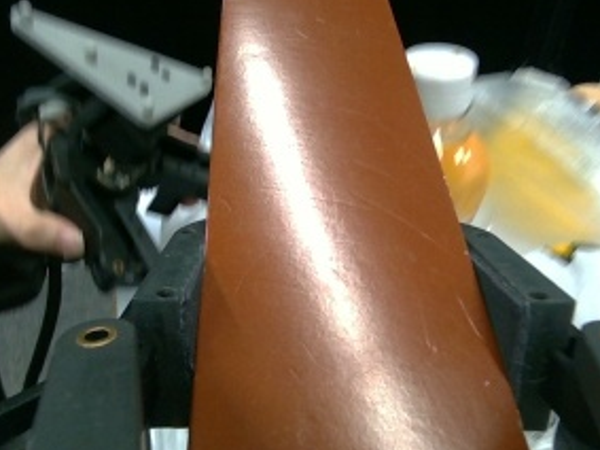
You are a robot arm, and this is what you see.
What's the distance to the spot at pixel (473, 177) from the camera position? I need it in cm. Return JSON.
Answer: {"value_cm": 19}
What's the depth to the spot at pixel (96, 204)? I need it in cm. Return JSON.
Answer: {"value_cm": 23}
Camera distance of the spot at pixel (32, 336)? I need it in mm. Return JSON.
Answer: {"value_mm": 1119}
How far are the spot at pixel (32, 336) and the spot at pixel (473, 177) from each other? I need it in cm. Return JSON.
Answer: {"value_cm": 122}
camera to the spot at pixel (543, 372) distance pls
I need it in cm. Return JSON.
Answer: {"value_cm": 7}
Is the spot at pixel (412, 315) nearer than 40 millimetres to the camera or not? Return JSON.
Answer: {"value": false}
